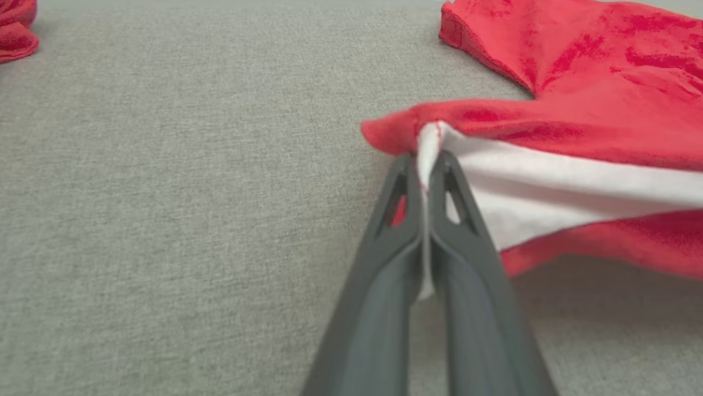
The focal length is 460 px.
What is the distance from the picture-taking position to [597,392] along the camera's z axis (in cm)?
15.6

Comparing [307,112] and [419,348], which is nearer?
[419,348]

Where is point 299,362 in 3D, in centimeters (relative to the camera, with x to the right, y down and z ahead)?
(-1.6, 5.4, 16.4)

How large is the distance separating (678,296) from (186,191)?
214 mm

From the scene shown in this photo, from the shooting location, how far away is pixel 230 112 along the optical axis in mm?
249

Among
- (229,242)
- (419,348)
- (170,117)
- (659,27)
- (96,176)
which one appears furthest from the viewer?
(659,27)

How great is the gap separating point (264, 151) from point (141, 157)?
54 mm

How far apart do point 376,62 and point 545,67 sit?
0.351 feet

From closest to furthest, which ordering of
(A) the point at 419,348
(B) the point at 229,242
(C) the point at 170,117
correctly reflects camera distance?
(A) the point at 419,348 → (B) the point at 229,242 → (C) the point at 170,117

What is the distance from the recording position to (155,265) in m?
0.188

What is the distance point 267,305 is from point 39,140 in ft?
0.473

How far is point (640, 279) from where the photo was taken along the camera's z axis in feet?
0.597

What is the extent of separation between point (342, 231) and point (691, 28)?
287 millimetres

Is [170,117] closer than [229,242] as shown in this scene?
No

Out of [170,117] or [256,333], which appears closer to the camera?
[256,333]

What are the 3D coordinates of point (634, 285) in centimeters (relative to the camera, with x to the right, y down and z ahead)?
(11.8, 3.8, 18.0)

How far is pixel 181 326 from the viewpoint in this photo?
0.172 meters

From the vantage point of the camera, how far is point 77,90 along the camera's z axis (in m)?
0.263

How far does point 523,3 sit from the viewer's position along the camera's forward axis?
12.07 inches

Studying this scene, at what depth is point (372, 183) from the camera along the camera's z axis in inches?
8.38

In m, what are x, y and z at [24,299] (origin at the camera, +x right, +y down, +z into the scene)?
(-0.111, 0.034, 0.181)

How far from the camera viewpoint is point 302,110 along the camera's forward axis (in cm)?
25.0

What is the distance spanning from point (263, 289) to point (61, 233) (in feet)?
0.275
